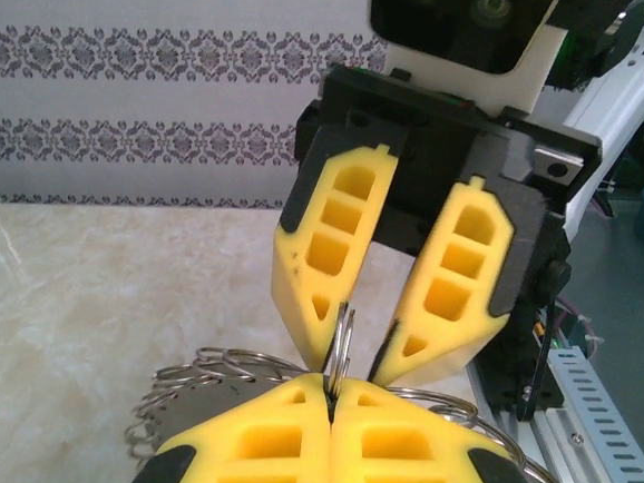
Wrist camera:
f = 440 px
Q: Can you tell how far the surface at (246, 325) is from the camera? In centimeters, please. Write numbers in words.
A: Forty-eight centimetres
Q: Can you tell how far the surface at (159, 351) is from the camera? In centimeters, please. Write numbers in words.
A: Forty-five centimetres
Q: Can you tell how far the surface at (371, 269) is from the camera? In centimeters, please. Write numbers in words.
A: Fifty-six centimetres
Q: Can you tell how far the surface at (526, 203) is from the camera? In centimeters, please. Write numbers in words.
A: Twelve centimetres
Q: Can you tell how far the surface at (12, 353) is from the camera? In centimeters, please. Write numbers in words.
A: Forty-four centimetres
